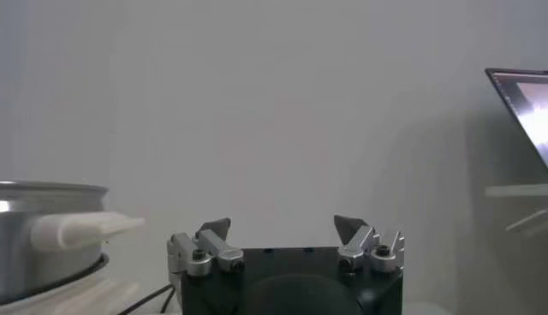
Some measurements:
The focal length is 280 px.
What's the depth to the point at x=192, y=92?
22.6 inches
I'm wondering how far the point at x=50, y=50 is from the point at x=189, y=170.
14.7 inches
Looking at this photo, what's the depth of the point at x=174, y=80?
22.6 inches
